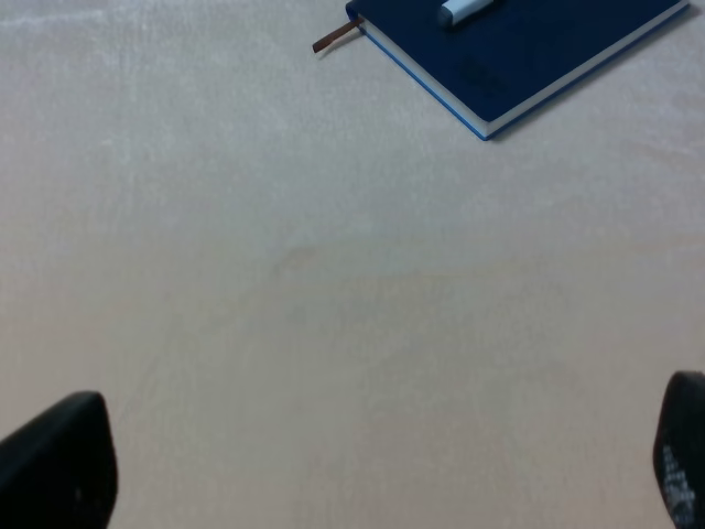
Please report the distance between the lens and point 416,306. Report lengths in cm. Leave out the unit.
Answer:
37.5
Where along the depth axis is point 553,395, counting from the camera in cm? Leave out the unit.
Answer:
35.0
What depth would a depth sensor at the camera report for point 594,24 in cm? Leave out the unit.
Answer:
47.3
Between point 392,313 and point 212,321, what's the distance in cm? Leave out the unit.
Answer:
10.0
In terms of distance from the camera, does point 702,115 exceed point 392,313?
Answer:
Yes
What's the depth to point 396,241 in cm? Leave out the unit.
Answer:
39.7
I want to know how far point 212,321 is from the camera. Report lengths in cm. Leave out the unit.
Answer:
37.1
